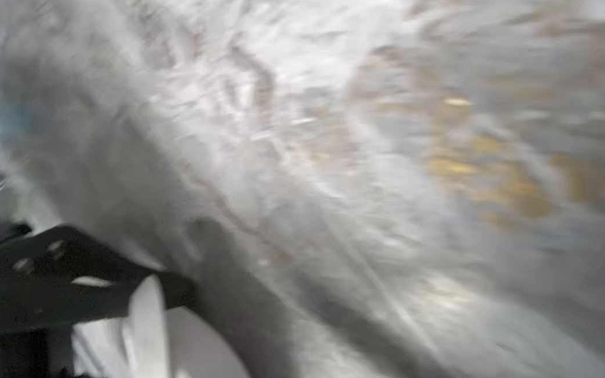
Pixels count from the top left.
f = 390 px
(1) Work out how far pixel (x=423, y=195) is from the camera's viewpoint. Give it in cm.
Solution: roughly 9 centimeters
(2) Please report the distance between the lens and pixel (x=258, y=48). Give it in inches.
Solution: roughly 5 inches
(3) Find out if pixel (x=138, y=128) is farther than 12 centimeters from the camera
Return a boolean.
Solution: true
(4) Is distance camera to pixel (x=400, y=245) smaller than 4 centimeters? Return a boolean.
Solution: false
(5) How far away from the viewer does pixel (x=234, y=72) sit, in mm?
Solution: roughly 131 millimeters
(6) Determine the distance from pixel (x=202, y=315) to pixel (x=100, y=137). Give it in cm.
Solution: roughly 11 centimeters
